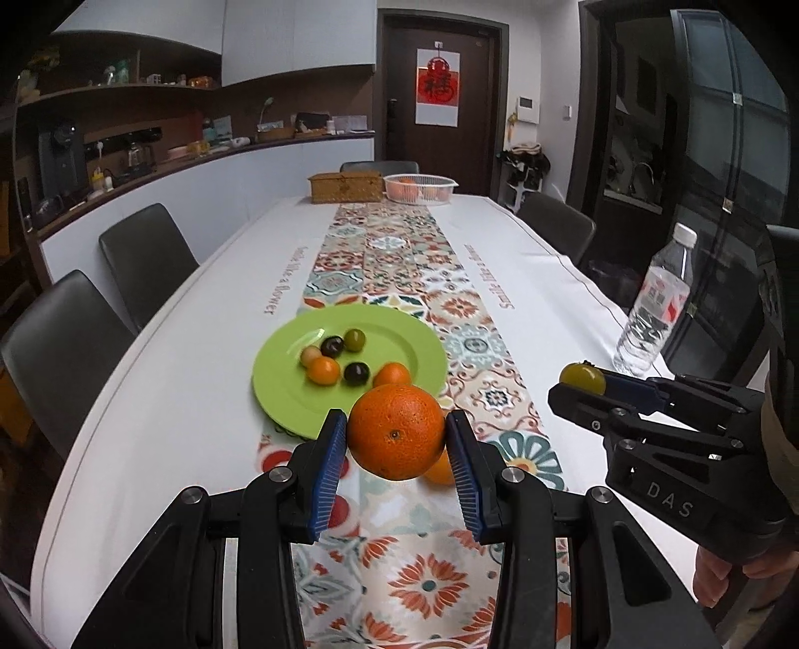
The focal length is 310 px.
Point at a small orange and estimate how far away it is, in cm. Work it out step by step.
Position in the image: (392, 373)
Edge pixels: (374, 375), (409, 372)
Size in the image = √((409 − 374)² + (375 − 372)²) = 35 px
Actual size ≈ 3.4 cm
Distance = focal length × actual size ÷ size in the image = 310 × 3.4 ÷ 35 = 30.1 cm
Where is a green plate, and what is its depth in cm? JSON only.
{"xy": [295, 402], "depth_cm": 29.8}
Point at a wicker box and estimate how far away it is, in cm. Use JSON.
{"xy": [339, 185], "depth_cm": 95.8}
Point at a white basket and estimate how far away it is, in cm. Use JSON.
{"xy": [403, 187], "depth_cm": 93.3}
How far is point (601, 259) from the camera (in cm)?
187.9
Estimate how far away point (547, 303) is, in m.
0.489
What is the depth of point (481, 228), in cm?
78.8
